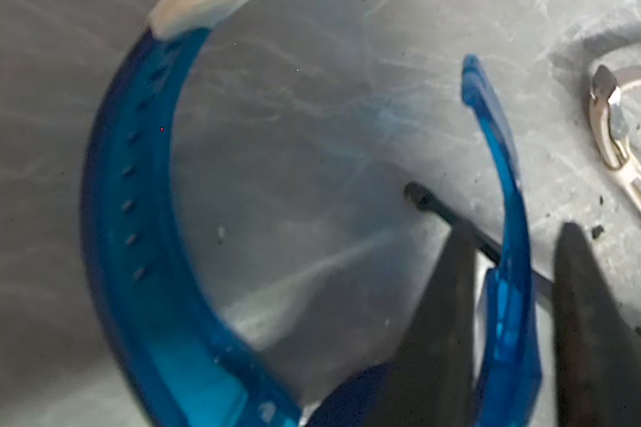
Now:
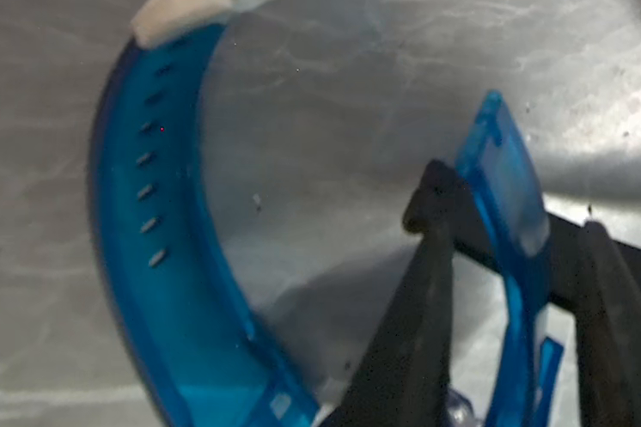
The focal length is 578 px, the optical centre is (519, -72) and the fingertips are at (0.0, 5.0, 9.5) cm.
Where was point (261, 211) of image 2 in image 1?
[222, 245]
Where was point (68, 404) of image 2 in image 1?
out of view
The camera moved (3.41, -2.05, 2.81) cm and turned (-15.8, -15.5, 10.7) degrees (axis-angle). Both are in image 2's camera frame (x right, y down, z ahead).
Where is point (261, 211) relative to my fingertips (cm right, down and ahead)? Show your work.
Same point in image 1: (222, 245)
Lens distortion: small
Without the rotation = (222, 245) rotated by (15.8, 15.5, -10.7) degrees = (457, 72)
Disparity in x = 457 - 261 = 196 px
Pixels from centre = 457 - 519 = -62 px
Depth = (focal length * move right - pixels from centre * move ahead) / disparity = (578 * 3.41 - (-62) * 2.81) / 196 = (1970.98 - (-174.22)) / 196 = 2145.2 / 196 = 10.9 cm
Right of the camera ~ -4.9 cm
Down from the camera ~ 5.0 cm
From the fingertips = (right, down, depth) - fingertips = (-4.9, 5.0, 10.9) - (0.0, 5.0, 9.5) = (-4.9, 0.0, 1.4) cm
Between the fingers? maybe
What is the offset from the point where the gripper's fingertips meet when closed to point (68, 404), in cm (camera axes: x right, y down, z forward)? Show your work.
Same point in image 1: out of view, so can't triangulate
Depth by eye ~ 11.1 cm
Right of the camera ~ -8.7 cm
Down from the camera ~ 8.6 cm
From the fingertips = (right, down, depth) - fingertips = (-8.7, 8.6, 11.1) - (0.0, 5.0, 9.5) = (-8.7, 3.6, 1.6) cm
Between the fingers? no
